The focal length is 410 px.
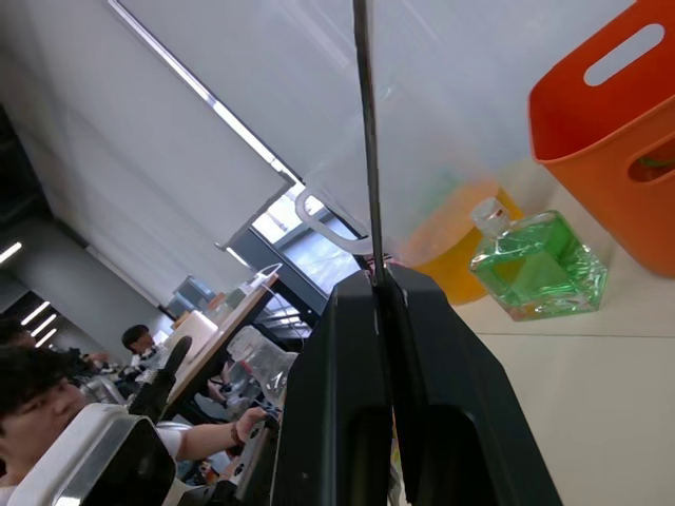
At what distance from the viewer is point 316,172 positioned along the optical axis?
53.6 cm

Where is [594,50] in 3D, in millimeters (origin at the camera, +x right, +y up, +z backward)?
(277, 214, -436)

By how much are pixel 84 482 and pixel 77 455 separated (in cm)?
1.1

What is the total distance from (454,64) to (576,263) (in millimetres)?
564

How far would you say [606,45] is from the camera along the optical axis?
0.430 meters

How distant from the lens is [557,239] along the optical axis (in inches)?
14.92

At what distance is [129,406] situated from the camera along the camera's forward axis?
18.0 cm

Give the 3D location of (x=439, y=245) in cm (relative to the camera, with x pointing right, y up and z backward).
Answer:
(12.9, 0.6, -51.4)

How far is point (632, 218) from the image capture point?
31.2cm

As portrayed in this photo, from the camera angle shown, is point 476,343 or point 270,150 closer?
point 476,343

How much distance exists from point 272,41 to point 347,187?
668 millimetres

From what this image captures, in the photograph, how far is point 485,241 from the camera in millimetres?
426

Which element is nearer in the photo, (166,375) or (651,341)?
(166,375)

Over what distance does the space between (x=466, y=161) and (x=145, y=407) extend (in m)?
0.446

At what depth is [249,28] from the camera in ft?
3.352

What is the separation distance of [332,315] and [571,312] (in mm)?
388

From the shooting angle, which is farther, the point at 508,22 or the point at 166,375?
the point at 508,22

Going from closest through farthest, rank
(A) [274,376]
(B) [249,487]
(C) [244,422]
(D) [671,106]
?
(B) [249,487], (D) [671,106], (A) [274,376], (C) [244,422]

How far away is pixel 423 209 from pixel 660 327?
10.38 inches

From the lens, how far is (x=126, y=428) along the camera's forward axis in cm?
15.0

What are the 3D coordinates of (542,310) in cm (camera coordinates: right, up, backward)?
(20.5, -6.0, -40.8)

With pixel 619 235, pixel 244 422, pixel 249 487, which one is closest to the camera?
pixel 249 487

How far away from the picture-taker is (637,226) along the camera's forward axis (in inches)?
12.36
